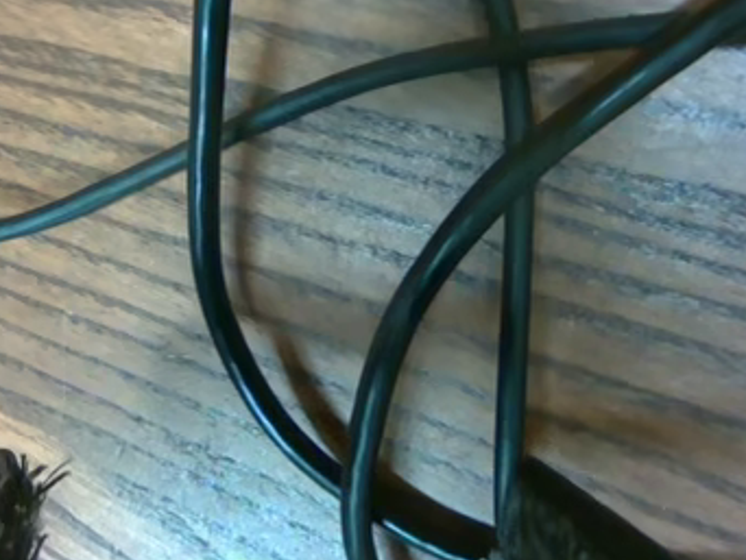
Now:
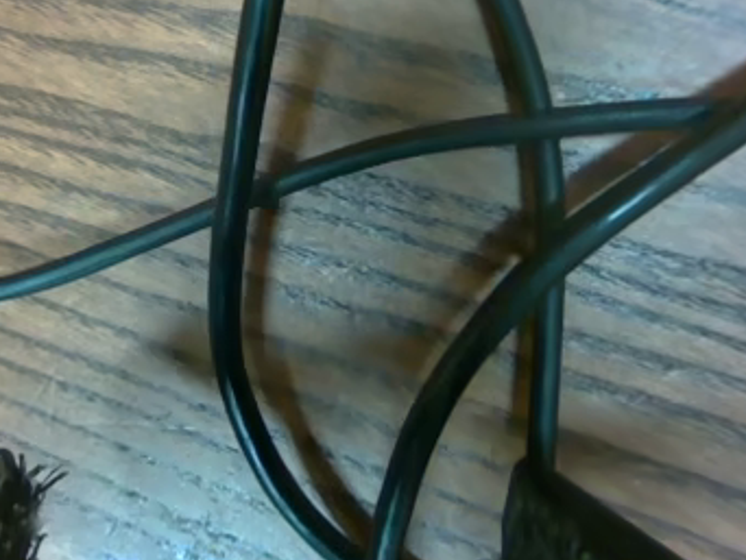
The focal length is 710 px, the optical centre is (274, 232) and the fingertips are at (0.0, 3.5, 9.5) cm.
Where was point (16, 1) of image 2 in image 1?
out of view
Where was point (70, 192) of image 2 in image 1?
[72, 136]
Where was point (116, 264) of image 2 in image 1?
[114, 203]
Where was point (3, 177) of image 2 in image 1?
[12, 124]
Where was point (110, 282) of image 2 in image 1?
[111, 220]
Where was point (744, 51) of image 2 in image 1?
out of view
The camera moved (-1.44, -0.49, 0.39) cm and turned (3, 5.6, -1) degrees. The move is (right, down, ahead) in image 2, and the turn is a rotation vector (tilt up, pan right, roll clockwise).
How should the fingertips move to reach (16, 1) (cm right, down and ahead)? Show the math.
Match in image 1: out of view, so can't triangulate
Depth: about 12.5 cm
Right of the camera = (x - centre x) * depth / focal length = (16 - 274) * 12.5 / 710 = -4.5 cm
Down from the camera = (y - centre y) * depth / focal length = (1 - 232) * 12.5 / 710 = -4.1 cm
From the fingertips = (right, down, depth) - fingertips = (-4.5, -4.1, 12.5) - (0.0, 3.5, 9.5) = (-4.5, -7.6, 3.0) cm
Between the fingers? no
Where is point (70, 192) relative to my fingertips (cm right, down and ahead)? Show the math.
Match in image 1: (72, 136)
Lens distortion: small
Without the rotation = (72, 136) rotated by (-3, -5.6, 1) degrees = (-3, 167)
Parallax in x = -3 - 70 = -73 px
Pixels from centre = -3 - 274 = -277 px
Depth = (focal length * move right - pixels from centre * move ahead) / parallax = (710 * (-1.44) - (-277) * 0.39) / (-73) = (-1022.4 - (-108.03)) / (-73) = -914.37 / (-73) = 12.5 cm
Right of the camera = (x - centre x) * depth / focal length = (70 - 274) * 12.5 / 710 = -3.6 cm
Down from the camera = (y - centre y) * depth / focal length = (192 - 232) * 12.5 / 710 = -0.7 cm
From the fingertips = (right, down, depth) - fingertips = (-3.6, -0.7, 12.5) - (0.0, 3.5, 9.5) = (-3.6, -4.2, 3.0) cm
Between the fingers? no
